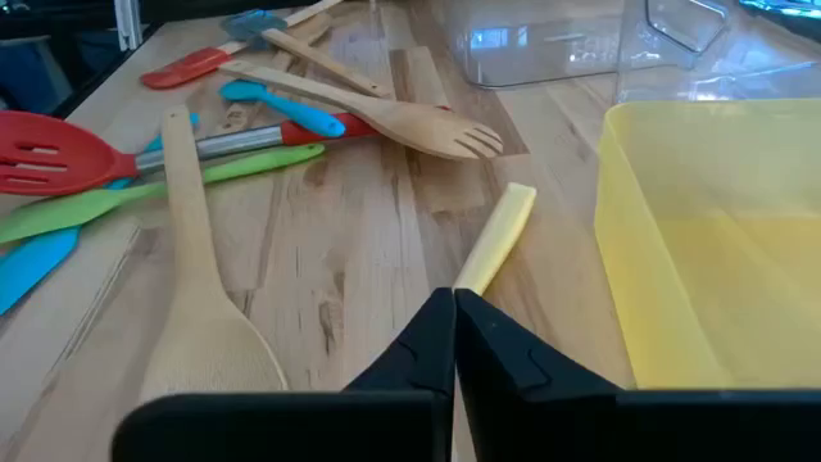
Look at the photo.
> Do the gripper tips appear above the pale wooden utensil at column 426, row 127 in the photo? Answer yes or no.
No.
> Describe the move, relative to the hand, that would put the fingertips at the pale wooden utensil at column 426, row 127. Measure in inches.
The fingertips need to go 0.2 in left, 0.9 in up and 7.4 in forward.
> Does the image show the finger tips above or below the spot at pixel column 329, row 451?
In the image, the finger tips are above the spot at pixel column 329, row 451.
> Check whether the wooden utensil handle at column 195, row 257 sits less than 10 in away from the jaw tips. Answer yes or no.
yes
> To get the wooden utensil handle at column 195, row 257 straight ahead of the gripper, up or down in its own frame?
In the tool frame, pointing straight at the wooden utensil handle at column 195, row 257 requires the gripper to move down.
